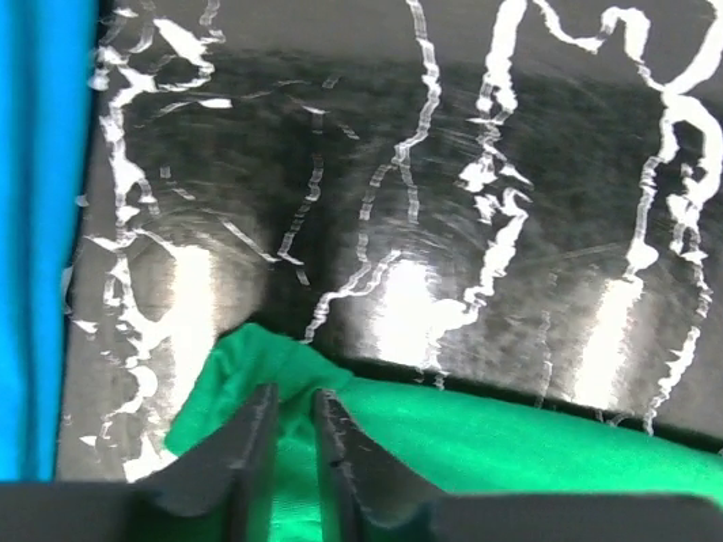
end effector tip to the green cloth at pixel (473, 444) distance ... 5.4 centimetres
